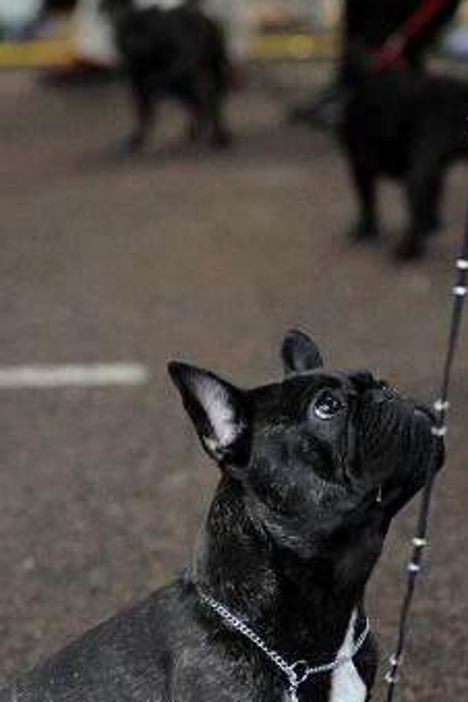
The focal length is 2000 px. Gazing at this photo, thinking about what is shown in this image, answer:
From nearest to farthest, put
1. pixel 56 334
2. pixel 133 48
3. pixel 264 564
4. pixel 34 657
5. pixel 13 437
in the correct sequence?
pixel 264 564
pixel 34 657
pixel 13 437
pixel 56 334
pixel 133 48

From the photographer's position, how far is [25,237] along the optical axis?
270 inches

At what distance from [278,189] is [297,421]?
521 cm

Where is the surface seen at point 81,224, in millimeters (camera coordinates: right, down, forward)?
(-536, -444, 7039)

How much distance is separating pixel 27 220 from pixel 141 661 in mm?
4772

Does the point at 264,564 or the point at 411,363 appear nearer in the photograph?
the point at 264,564

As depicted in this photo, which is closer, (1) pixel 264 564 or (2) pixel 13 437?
(1) pixel 264 564

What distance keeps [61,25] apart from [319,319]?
25.3ft

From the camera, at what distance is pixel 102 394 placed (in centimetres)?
501

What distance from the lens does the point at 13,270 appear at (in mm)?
6404

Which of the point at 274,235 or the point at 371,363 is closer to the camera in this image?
the point at 371,363

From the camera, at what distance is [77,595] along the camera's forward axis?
3.73 m

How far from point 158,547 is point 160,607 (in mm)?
1465

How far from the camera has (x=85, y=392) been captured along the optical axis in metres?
5.03

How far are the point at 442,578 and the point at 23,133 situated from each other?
17.9 ft

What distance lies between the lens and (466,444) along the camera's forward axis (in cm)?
454

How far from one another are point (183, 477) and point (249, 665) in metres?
1.99

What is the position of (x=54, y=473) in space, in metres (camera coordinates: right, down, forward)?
(-0.40, 0.27, 4.43)

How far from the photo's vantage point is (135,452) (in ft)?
14.9

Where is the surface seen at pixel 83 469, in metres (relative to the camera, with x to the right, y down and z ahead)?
(-0.34, 0.26, 4.45)

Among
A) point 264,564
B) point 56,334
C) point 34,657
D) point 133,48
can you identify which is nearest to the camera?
point 264,564

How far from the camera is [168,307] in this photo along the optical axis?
19.3 ft
